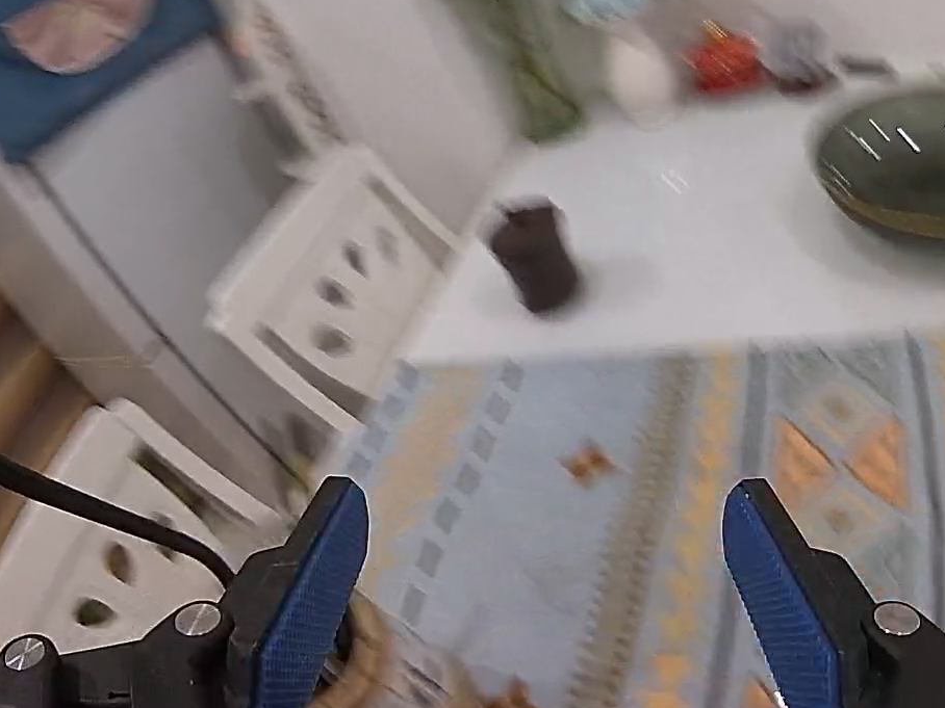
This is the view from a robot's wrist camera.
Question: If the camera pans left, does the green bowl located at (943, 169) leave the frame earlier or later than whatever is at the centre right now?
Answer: earlier

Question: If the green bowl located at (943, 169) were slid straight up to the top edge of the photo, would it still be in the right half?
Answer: yes

